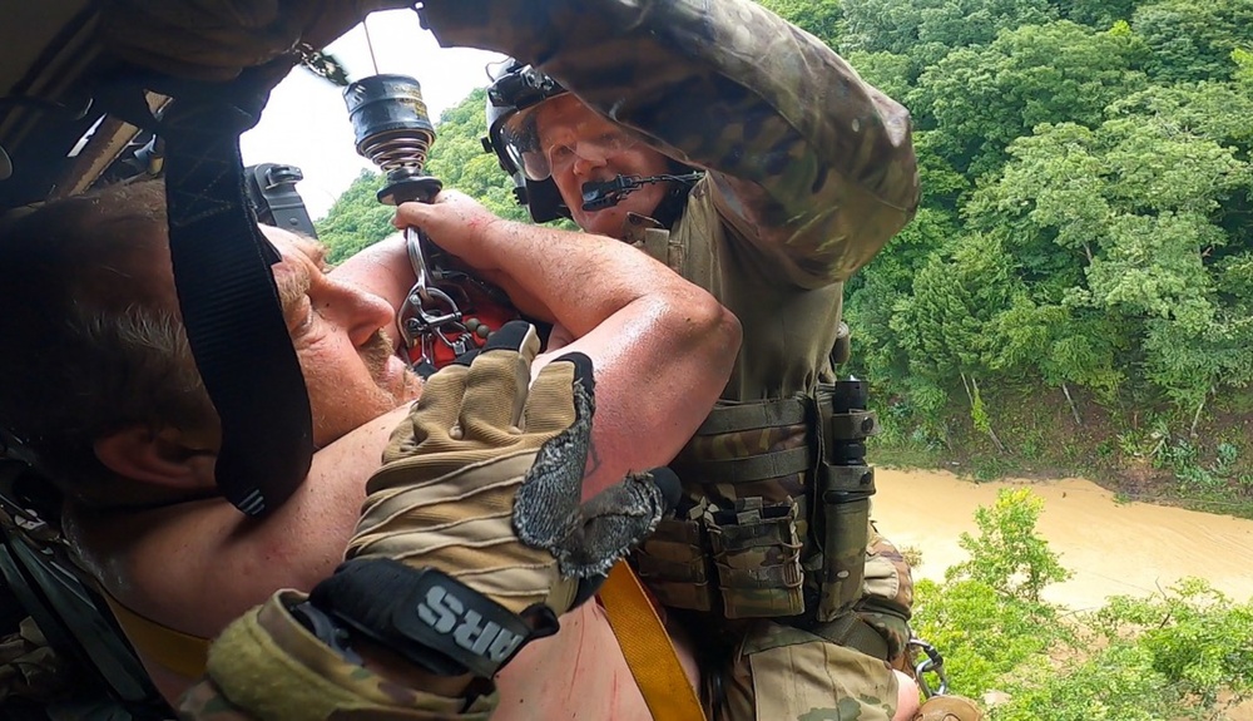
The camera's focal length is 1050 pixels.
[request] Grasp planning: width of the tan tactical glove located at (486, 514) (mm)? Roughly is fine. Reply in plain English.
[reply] I'd estimate 141 millimetres.
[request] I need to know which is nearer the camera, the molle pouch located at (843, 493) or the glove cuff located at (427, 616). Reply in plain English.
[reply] The glove cuff, by the look of it.
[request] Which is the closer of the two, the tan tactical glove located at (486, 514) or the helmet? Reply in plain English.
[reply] It looks like the tan tactical glove is nearer.
